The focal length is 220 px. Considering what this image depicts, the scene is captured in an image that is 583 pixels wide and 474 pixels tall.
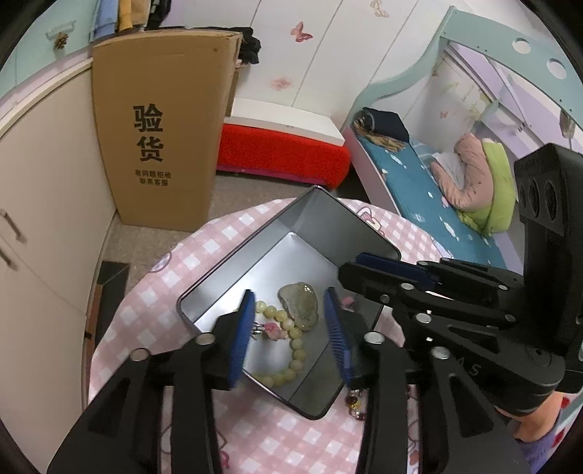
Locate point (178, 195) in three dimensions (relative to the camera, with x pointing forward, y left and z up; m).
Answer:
(0.808, 0.432, 0.187)

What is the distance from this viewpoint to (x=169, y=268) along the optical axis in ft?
0.565

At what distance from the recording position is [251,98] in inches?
45.34

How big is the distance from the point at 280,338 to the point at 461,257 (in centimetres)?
111.9

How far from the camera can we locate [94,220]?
629mm

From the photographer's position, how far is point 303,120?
3.727 feet

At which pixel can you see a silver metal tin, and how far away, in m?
(321,222), 0.204 m

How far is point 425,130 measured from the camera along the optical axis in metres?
1.386

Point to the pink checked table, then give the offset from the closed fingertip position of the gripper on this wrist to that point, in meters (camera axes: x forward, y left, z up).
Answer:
(254, 430), offset (-0.010, 0.024, -0.102)

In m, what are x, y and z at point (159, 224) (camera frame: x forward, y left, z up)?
(0.923, 0.593, 0.085)

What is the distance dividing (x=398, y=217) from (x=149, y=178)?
0.817 meters

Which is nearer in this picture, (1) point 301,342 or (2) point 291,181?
(1) point 301,342

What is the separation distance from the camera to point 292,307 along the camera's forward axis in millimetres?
180

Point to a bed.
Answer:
(419, 175)

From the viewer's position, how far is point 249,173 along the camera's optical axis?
1216 mm

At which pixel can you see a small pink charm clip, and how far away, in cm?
[273,330], 16.5 cm

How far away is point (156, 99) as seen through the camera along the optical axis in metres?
0.472

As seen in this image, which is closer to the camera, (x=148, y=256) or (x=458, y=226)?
(x=148, y=256)

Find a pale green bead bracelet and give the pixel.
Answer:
(292,350)

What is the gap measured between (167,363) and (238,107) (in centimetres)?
124.9

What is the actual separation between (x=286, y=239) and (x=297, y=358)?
0.378ft

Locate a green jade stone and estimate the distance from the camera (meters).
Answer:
[301,305], 0.182 meters

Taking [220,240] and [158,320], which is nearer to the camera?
[158,320]
